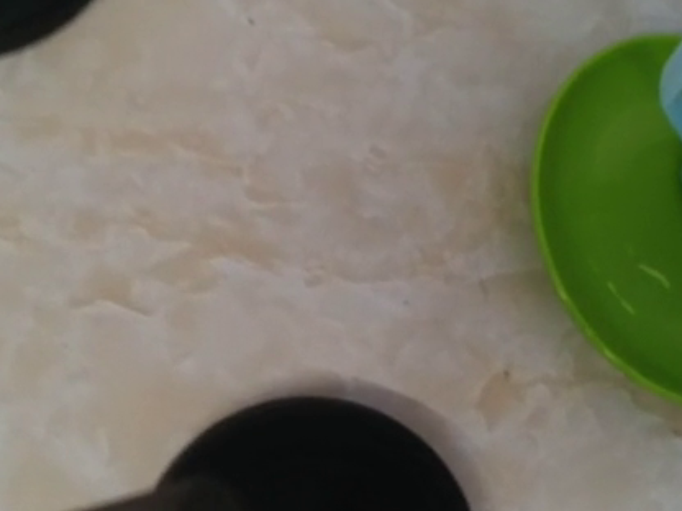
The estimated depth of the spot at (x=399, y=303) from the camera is 11 in.
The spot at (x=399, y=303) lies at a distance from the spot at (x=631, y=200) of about 4 in.
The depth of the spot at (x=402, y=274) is 12 in.
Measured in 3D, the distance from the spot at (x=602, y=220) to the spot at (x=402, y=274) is 3 in.
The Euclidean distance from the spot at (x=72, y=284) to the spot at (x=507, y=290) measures 6 in.
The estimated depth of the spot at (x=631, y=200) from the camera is 12 in.
